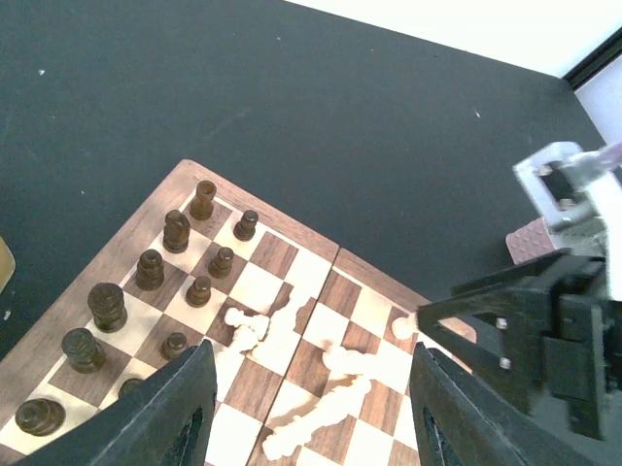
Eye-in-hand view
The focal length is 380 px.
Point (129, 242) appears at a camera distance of 25.2 cm.
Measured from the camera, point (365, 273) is 31.2 cm away.
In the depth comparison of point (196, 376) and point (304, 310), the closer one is point (196, 376).
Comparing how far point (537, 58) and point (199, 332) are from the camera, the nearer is point (199, 332).
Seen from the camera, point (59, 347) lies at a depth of 21.1 cm.
